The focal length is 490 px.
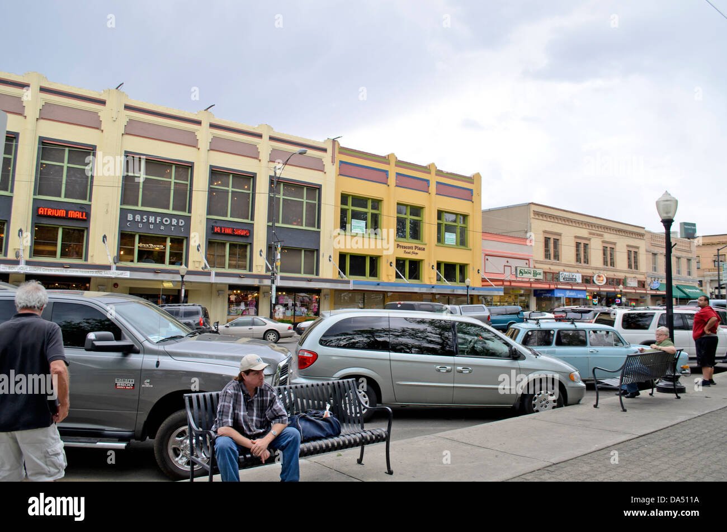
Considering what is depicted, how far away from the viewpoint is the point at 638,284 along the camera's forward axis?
55.6m

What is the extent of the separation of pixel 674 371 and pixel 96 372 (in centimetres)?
960

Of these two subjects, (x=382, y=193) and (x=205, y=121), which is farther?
(x=382, y=193)

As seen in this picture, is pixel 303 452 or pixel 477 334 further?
pixel 477 334

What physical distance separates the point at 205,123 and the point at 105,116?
5.11 meters

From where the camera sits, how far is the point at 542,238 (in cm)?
4500

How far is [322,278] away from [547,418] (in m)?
23.5

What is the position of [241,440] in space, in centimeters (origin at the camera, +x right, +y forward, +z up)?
(-103, 411, -147)

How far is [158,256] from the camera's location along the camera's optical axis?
2698 cm

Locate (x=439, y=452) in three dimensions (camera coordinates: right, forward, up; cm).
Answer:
(87, 562, -215)

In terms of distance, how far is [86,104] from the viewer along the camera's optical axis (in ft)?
82.3

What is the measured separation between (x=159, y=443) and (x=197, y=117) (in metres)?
26.0

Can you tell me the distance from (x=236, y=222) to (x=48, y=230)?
939 cm

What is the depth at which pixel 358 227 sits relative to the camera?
111ft

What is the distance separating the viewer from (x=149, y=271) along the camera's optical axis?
24828 millimetres

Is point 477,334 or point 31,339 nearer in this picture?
point 31,339

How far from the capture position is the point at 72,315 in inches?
227

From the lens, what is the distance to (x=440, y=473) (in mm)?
4879

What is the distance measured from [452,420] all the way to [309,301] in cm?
2366

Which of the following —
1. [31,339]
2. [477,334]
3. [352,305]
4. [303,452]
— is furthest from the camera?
[352,305]

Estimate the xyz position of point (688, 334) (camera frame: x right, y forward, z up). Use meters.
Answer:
(9.61, 14.41, -2.02)

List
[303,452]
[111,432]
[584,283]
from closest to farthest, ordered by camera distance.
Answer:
[303,452] < [111,432] < [584,283]
